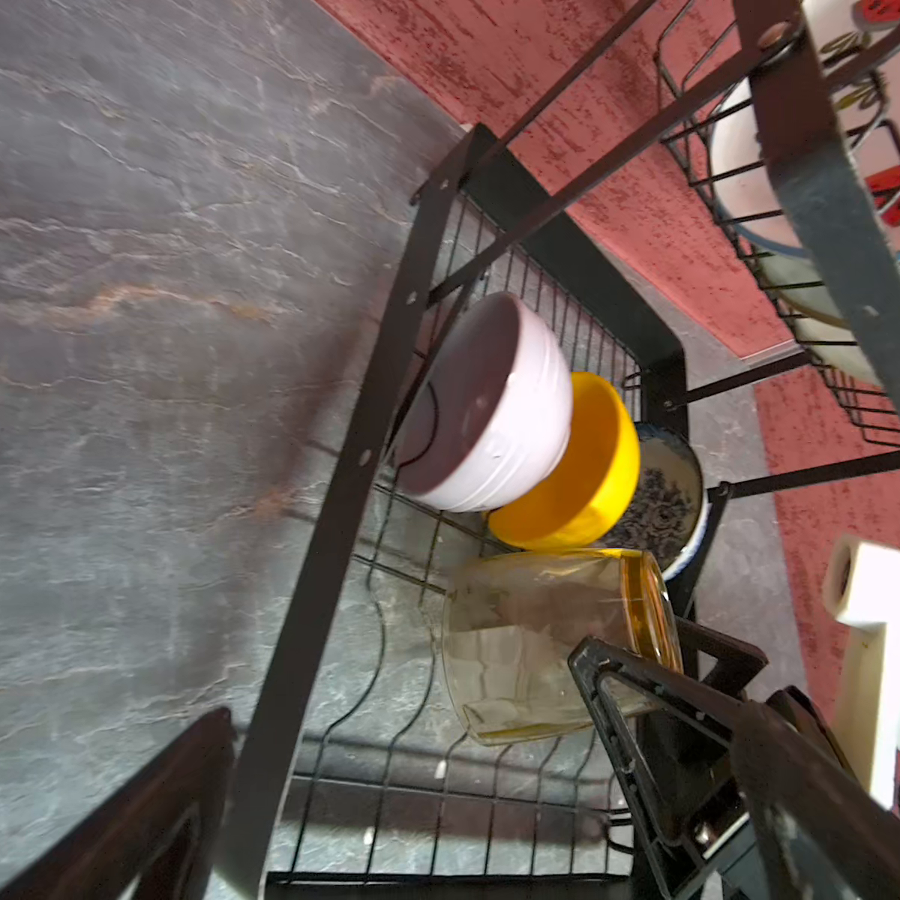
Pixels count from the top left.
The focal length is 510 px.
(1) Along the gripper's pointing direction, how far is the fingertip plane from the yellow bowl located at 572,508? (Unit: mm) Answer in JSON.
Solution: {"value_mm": 172}
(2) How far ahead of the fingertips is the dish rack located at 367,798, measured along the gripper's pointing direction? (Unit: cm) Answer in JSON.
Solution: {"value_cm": 9.2}
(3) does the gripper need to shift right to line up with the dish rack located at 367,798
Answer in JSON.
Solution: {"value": false}
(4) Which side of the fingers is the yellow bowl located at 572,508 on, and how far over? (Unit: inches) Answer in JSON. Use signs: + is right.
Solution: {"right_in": 2.0}
